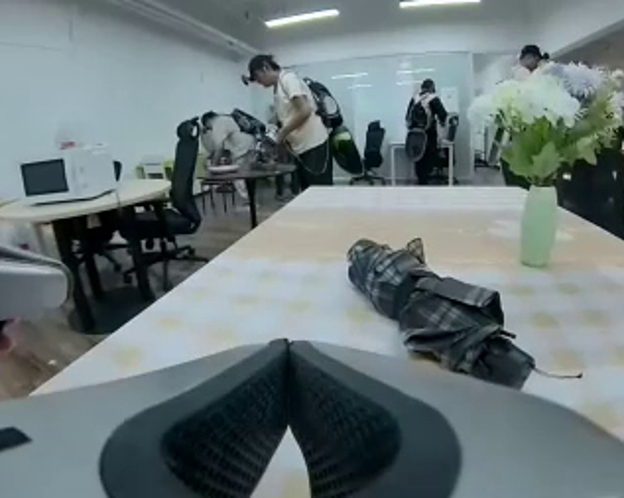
As far as I can tell, the spot at 286,229 is 70 centimetres from the camera.
The segment joining the spot at 174,215 and the spot at 142,14 has a length of 367 centimetres.
The depth at the spot at 144,95 is 371 centimetres.
Seen from the camera, the spot at 174,215 lies at a depth of 214 centimetres.
Seen from the camera, the spot at 142,14 lies at a depth of 317 centimetres.
The straight-line distance between the spot at 491,353 and the spot at 339,195 is 83 centimetres.
From the spot at 134,62 to the spot at 144,95 it is 54 centimetres.
